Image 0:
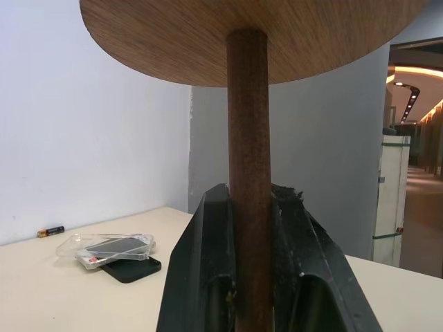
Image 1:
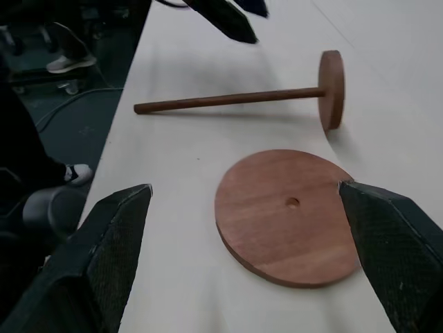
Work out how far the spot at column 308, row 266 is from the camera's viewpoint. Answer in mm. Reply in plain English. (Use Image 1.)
I'd say 203 millimetres.
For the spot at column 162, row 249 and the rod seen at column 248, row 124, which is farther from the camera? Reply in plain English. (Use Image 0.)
The spot at column 162, row 249 is more distant.
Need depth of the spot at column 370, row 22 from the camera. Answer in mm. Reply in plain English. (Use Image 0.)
Looks like 86 millimetres.
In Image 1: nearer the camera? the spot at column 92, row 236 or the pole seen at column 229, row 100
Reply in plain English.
The spot at column 92, row 236 is nearer.
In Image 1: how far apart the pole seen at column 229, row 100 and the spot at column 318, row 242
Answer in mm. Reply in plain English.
roughly 187 millimetres
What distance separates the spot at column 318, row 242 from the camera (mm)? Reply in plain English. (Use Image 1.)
The camera is 216 millimetres from the spot at column 318, row 242.
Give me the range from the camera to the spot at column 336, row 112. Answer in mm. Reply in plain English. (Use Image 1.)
Somewhere near 279 millimetres.
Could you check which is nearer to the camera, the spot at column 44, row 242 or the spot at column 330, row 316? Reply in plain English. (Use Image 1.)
It's the spot at column 330, row 316.
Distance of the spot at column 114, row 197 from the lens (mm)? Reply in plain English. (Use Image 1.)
I'd estimate 80 millimetres.
